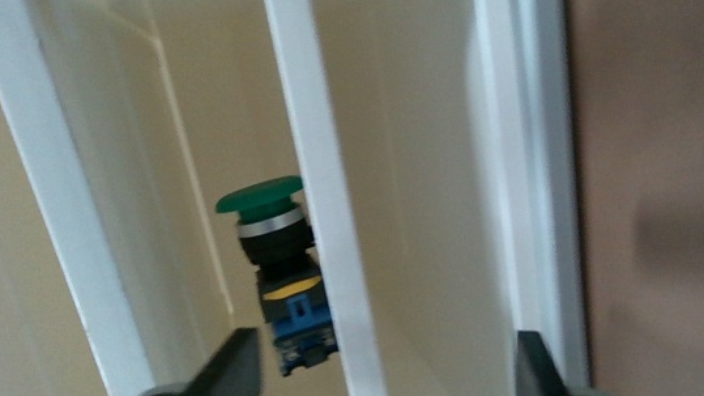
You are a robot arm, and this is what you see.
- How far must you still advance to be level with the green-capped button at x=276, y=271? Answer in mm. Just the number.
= 51
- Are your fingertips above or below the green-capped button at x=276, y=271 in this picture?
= below
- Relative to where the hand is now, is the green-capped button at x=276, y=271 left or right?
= left
